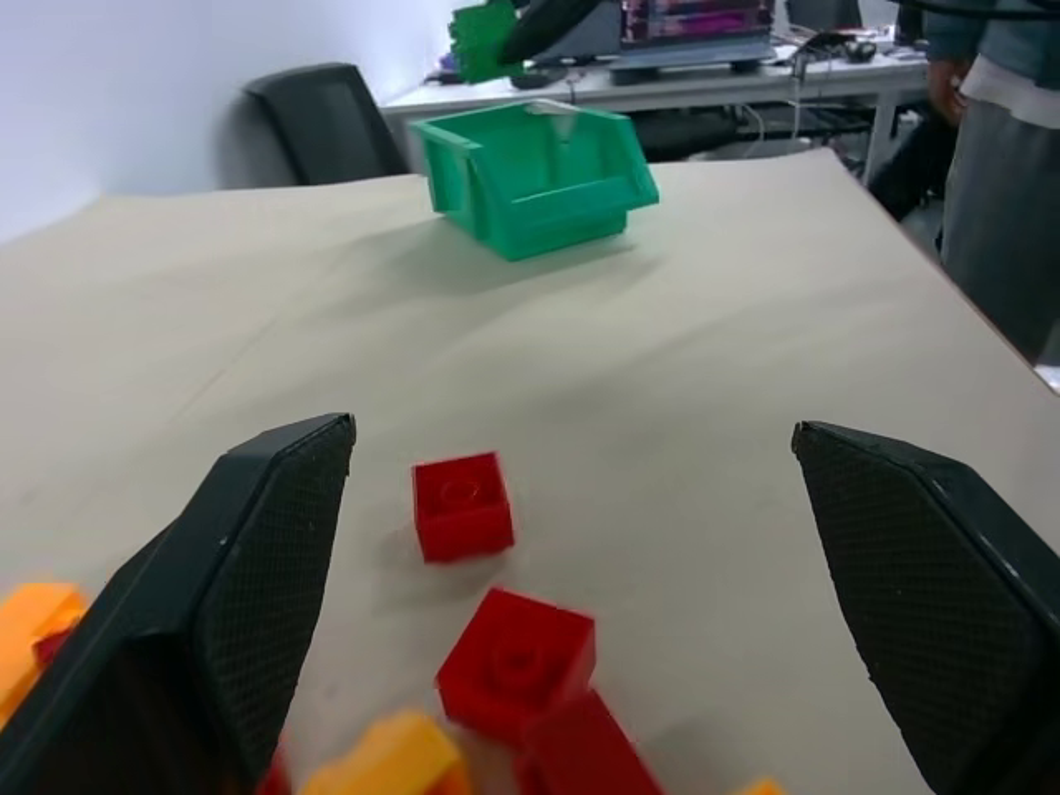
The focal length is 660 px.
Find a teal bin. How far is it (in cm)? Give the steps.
Position in the image: (539, 174)
Opposite edges: (432, 199), (640, 151)
Apparent size = √((640 − 432)² + (199 − 151)²) = 213 px
Actual size ≈ 18.7 cm
Depth = focal length × actual size / apparent size = 660 × 18.7 / 213 = 57.9 cm
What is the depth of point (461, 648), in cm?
18.0
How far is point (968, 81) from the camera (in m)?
0.879
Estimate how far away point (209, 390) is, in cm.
37.2
